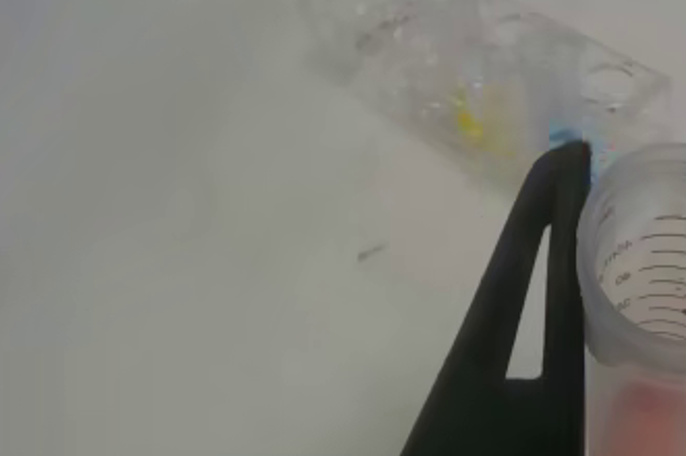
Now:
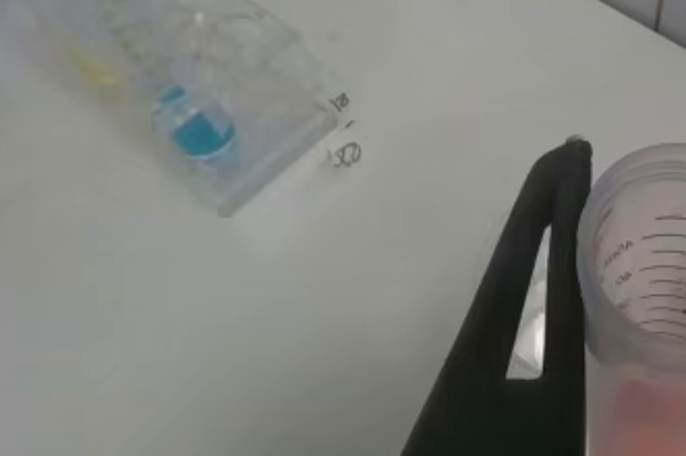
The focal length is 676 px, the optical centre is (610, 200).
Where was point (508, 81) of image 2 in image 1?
out of view
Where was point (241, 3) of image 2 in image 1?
[608, 56]
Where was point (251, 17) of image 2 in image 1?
[620, 69]
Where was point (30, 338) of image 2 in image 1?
[429, 360]
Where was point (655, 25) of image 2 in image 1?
out of view
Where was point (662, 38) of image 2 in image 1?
out of view
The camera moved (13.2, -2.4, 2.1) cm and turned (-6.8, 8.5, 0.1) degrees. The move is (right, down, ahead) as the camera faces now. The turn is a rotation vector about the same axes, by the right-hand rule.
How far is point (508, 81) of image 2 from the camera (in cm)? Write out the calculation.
Match in image 1: out of view, so can't triangulate
Depth by eye ≈ 42.1 cm
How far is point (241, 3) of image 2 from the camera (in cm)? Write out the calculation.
Match in image 1: (608, 56)
Lens distortion: small
Without the rotation = (608, 56) rotated by (6.8, -8.5, -0.1) degrees = (505, -33)
Shift in x = 505 - 241 = 264 px
Pixels from centre = 505 - 610 = -105 px
Depth = (focal length × move right - pixels from centre × move ahead) / shift = (676 × 13.2 - (-105) × 2.1) / 264 = (8923.2 - (-220.5)) / 264 = 9143.7 / 264 = 34.6 cm
